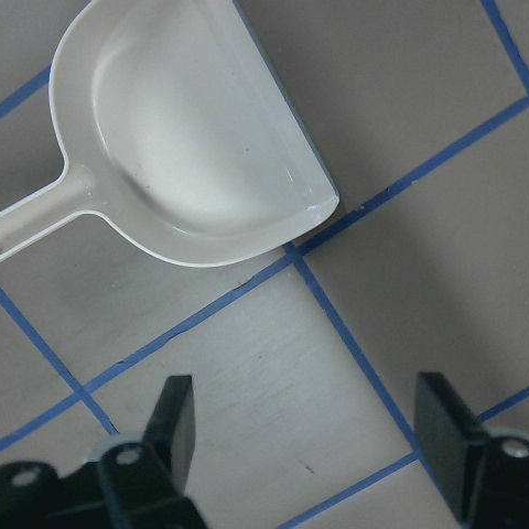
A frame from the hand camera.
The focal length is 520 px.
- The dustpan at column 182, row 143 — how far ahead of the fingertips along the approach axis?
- 284 millimeters
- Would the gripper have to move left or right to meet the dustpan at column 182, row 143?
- left
